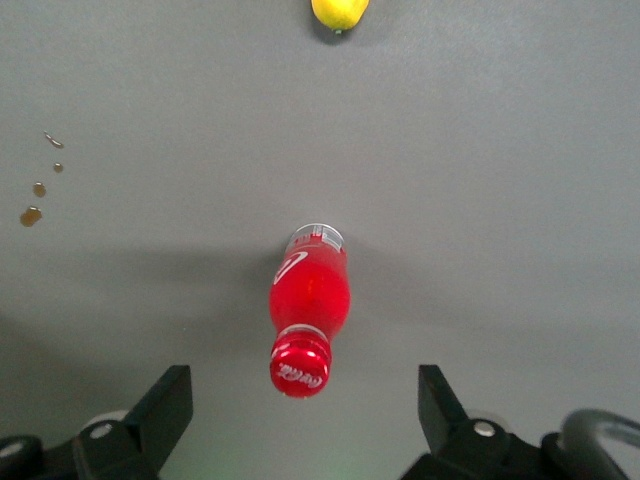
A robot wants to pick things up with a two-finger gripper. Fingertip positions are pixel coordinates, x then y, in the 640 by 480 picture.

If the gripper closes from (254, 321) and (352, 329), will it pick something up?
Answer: Yes

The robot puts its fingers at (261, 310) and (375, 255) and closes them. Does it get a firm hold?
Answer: No

